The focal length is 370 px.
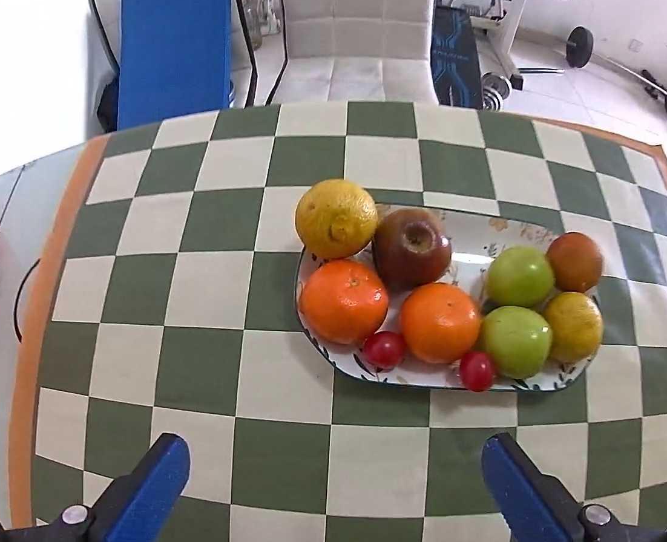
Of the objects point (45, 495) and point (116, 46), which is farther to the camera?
point (116, 46)

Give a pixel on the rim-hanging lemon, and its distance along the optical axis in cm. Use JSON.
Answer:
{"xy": [336, 218], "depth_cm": 25.6}

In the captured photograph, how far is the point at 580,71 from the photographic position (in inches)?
64.34

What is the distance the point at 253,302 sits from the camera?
1.042 ft

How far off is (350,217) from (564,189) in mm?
279

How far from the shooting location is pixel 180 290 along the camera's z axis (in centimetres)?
32.6

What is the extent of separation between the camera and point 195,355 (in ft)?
0.983

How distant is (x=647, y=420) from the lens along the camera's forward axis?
25.2 cm

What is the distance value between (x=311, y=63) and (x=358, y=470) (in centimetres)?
98.8

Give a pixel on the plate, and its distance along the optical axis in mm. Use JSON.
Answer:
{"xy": [451, 381], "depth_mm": 258}

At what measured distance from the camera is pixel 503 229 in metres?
0.315

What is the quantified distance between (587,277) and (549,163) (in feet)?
0.621

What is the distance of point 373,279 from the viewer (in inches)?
10.51

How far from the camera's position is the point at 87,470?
0.256 m

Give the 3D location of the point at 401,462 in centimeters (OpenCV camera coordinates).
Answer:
(5.4, 14.7, 25.7)

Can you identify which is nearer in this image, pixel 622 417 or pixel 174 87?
pixel 622 417

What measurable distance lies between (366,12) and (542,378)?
95.2 centimetres

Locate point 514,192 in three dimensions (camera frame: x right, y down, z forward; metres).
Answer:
(0.191, -0.090, 0.359)

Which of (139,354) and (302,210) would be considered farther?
(139,354)
